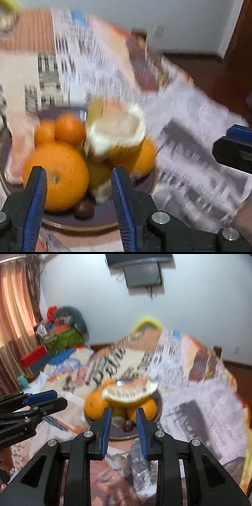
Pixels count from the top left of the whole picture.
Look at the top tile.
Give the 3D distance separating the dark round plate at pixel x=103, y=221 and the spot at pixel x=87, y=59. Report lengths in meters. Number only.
0.39
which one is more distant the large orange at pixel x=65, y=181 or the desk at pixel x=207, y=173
desk
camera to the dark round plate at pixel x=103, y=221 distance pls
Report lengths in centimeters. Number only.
23
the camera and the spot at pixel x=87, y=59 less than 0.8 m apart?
Yes
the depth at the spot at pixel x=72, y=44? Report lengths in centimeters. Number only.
54
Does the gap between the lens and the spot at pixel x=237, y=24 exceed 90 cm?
Yes
